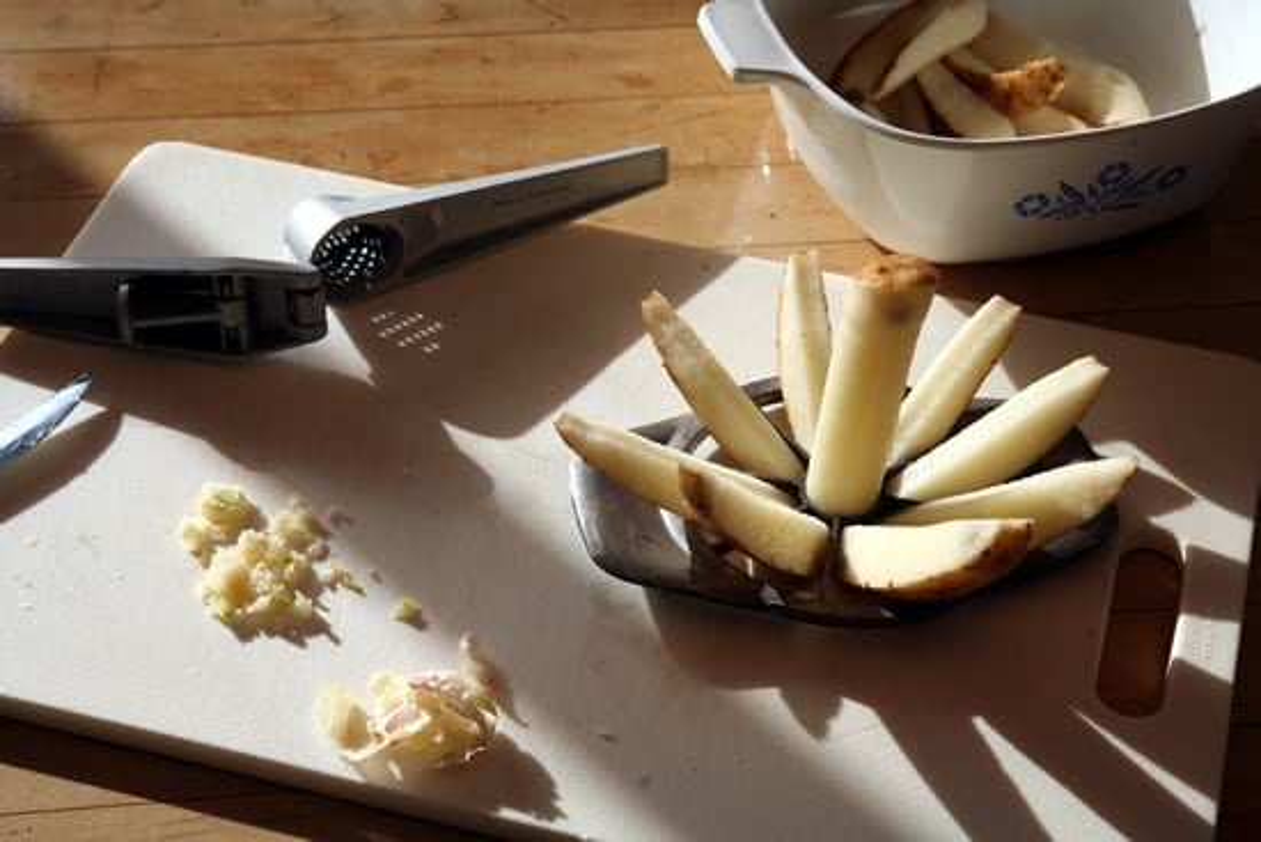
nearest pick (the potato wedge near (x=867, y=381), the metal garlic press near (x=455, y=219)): potato wedge
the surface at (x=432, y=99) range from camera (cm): 113.9
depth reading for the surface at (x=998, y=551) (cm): 82.9
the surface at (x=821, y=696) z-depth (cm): 89.1
